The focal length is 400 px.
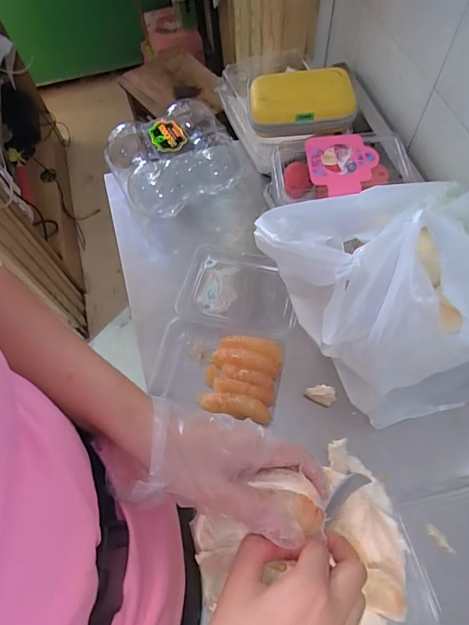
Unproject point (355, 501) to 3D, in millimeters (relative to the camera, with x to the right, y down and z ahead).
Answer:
(137, 215, 451)

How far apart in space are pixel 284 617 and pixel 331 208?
33.2 centimetres

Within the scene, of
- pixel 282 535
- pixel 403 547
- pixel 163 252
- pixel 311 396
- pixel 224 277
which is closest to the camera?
pixel 282 535

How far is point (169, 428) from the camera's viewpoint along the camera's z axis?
28.7 centimetres

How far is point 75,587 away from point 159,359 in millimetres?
350

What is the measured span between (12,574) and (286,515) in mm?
177

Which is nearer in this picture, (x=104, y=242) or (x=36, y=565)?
(x=36, y=565)

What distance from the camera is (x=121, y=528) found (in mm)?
290

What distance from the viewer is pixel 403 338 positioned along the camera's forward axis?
30.6cm

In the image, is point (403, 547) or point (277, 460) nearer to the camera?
point (277, 460)

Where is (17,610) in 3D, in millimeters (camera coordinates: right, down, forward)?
(-103, 141, 188)

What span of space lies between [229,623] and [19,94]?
6.147 feet

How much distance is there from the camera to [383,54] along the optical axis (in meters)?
0.72

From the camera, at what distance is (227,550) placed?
308mm

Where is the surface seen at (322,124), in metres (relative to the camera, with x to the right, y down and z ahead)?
(0.123, -0.263, 0.556)

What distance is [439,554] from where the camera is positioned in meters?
0.43

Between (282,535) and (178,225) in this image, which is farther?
(178,225)

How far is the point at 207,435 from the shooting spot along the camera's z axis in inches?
11.35

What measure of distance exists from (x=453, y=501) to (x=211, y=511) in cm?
33.4

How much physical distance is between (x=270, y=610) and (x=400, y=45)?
83.3 cm

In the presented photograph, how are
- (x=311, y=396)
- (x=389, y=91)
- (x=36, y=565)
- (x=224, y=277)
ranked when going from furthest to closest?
(x=389, y=91) > (x=224, y=277) > (x=311, y=396) > (x=36, y=565)

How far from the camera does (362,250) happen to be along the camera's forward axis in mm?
313

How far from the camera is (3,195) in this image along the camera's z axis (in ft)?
3.38
